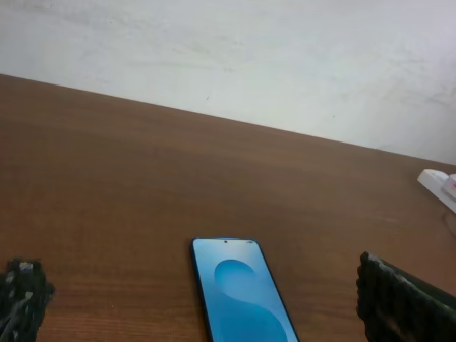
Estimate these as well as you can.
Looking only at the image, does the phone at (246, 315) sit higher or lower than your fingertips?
lower
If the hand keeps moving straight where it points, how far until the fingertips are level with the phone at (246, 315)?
122 mm
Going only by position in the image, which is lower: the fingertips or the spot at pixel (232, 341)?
the spot at pixel (232, 341)
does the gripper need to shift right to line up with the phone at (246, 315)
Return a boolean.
true
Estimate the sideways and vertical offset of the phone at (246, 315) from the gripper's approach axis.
36 mm to the right and 168 mm down
